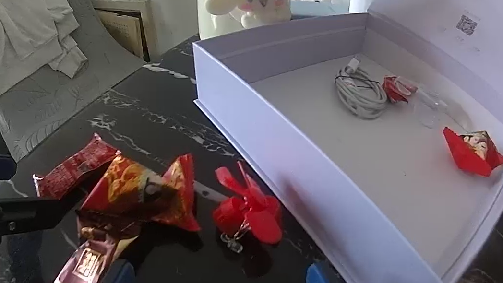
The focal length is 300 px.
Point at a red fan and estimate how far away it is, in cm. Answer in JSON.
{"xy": [246, 208], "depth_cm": 15.6}
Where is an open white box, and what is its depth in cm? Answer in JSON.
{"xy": [270, 141], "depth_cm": 16.7}
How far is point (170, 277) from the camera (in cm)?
15.7
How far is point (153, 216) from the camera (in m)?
0.167
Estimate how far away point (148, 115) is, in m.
0.243
